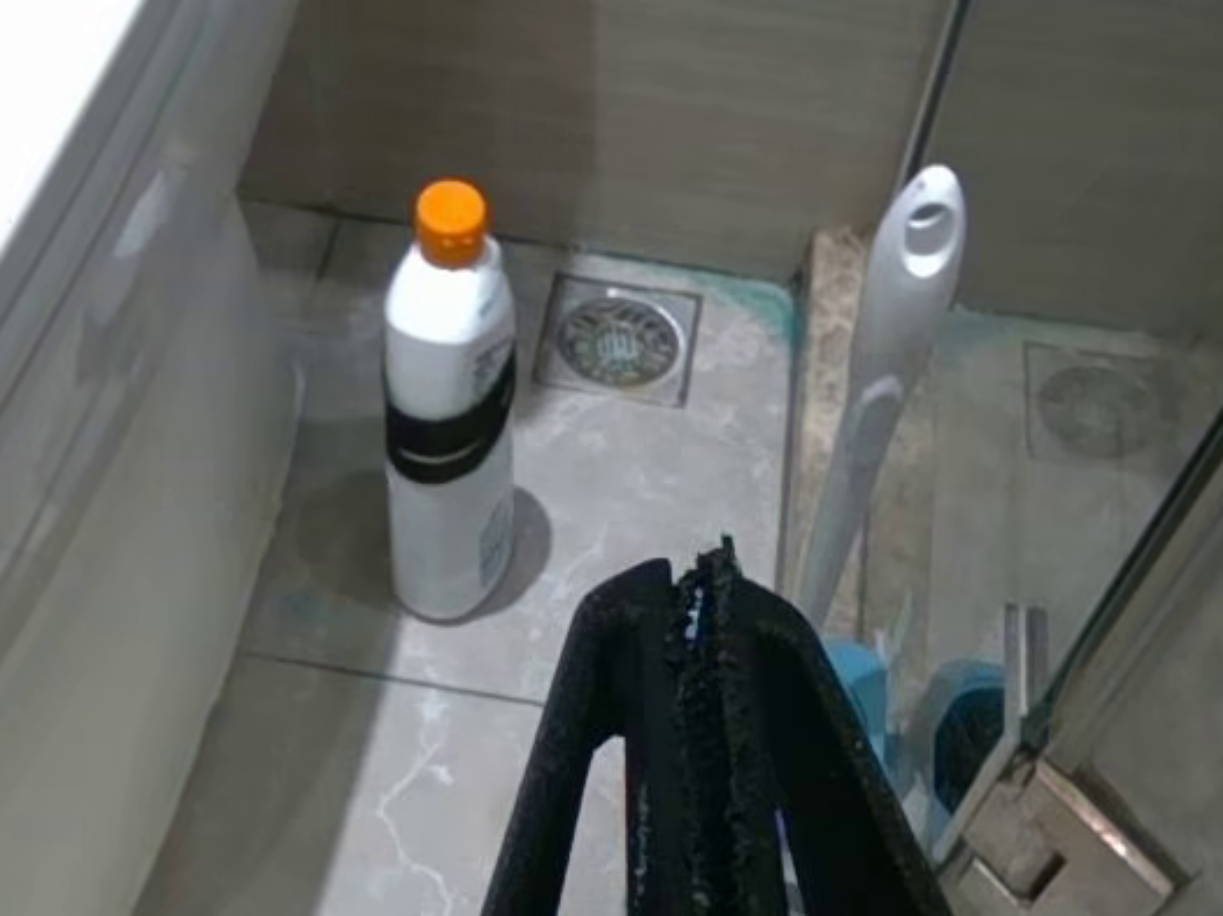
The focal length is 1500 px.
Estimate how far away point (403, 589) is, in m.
0.835
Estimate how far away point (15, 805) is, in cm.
61.7
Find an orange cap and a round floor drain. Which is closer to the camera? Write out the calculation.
Orange cap: pixel (454, 215), depth ~ 64.6 cm
Round floor drain: pixel (619, 342), depth ~ 96.0 cm
Compare the depths: 64.6 < 96.0
Closer to the camera: orange cap
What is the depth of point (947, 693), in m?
0.537
